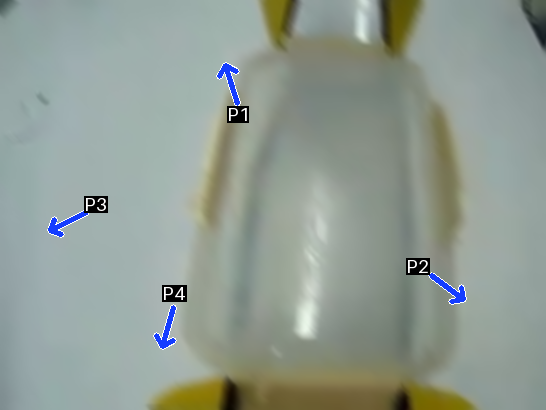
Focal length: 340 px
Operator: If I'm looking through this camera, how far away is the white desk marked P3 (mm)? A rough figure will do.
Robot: 259
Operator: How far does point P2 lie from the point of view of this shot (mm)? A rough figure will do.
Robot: 186
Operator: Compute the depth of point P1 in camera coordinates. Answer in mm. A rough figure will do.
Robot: 300
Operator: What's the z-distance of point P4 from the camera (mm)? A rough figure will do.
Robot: 205
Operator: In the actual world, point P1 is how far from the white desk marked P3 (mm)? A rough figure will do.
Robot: 220
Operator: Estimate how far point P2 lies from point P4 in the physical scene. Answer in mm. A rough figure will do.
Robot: 200
